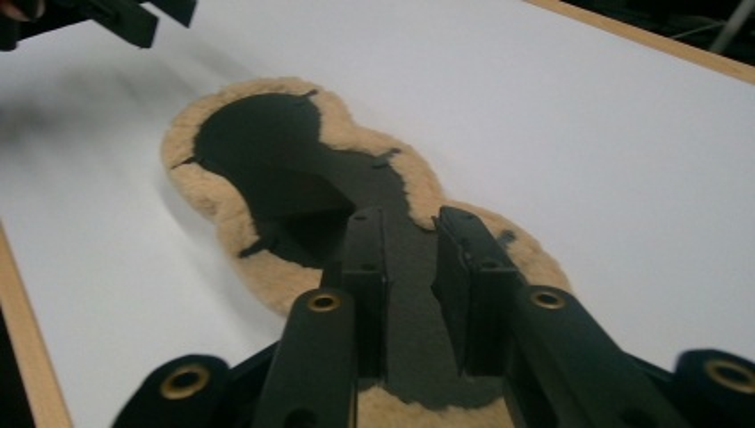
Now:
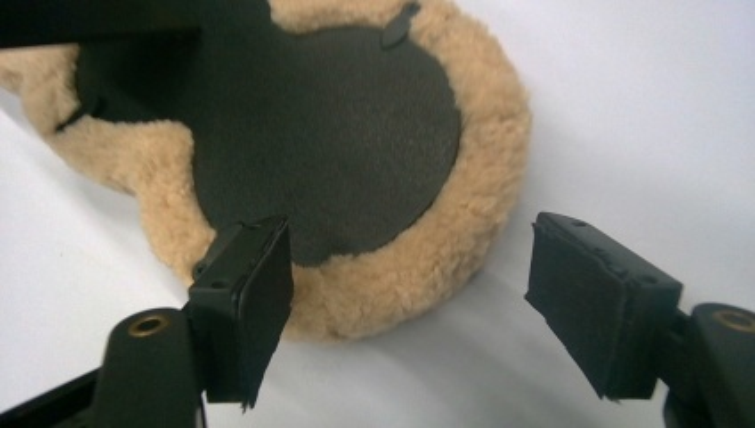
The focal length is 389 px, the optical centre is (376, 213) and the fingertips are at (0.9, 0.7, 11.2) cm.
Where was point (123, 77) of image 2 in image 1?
[296, 227]
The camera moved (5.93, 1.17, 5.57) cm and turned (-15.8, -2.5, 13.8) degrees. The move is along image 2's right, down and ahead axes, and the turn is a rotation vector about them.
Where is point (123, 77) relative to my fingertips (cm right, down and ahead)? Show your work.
Match in image 1: (296, 227)
Lens distortion: small
Corrected for the turn = (296, 227) rotated by (15.8, 2.5, -13.8) degrees = (305, 137)
Shift in x = 305 - 123 = 182 px
Pixels from centre = 305 - 376 = -71 px
Depth = (focal length * move right - pixels from centre * move ahead) / shift = (389 * 5.93 - (-71) * 5.57) / 182 = (2306.77 - (-395.47)) / 182 = 2702.24 / 182 = 14.8 cm
Right of the camera: about -9.8 cm
Down from the camera: about -5.2 cm
Offset = (right, down, depth) - fingertips = (-9.8, -5.2, 14.8) - (0.9, 0.7, 11.2) = (-10.7, -5.9, 3.6) cm
Is that point where the fingertips would close? no
